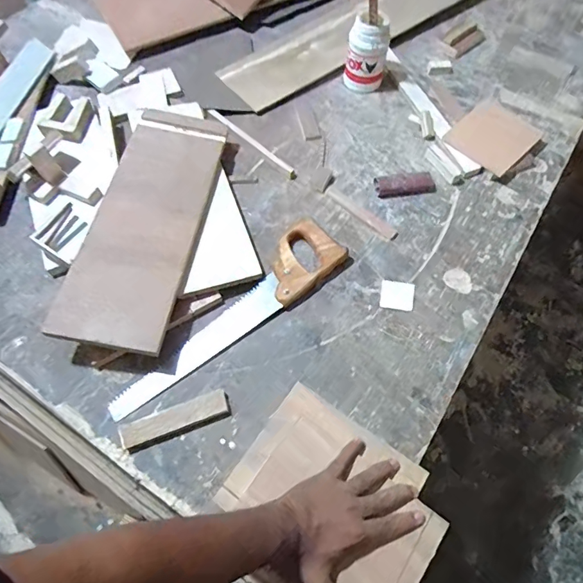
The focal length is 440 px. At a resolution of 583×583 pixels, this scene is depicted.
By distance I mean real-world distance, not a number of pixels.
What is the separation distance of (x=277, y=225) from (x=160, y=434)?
379mm

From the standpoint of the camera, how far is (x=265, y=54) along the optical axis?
931 mm

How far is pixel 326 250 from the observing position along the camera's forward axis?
0.709m

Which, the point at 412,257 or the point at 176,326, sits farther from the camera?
the point at 412,257

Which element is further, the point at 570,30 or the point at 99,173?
the point at 570,30

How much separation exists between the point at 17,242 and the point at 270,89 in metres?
0.558

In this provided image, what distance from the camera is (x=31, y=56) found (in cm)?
81.4

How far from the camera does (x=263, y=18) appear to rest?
0.983m

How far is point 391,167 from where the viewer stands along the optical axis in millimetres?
818

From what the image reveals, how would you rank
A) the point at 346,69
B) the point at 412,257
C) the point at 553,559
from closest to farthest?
1. the point at 412,257
2. the point at 346,69
3. the point at 553,559

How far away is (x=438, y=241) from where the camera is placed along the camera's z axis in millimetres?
752

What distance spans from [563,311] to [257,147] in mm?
1325

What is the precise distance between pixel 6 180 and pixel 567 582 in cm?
166.0

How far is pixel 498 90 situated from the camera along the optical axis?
926mm

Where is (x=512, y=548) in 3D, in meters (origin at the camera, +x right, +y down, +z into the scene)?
(0.641, 0.746, 1.279)

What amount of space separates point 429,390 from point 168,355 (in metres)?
0.386

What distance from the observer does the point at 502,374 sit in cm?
147.0

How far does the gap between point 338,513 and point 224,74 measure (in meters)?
0.843

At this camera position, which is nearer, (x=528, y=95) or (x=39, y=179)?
(x=39, y=179)

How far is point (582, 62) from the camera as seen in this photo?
964 millimetres

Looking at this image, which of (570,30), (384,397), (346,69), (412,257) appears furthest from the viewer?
(570,30)

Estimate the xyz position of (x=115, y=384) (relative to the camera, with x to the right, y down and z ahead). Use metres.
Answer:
(-0.252, 0.133, 0.631)

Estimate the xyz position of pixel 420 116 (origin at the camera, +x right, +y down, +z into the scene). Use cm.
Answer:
(25.1, -33.9, 85.3)
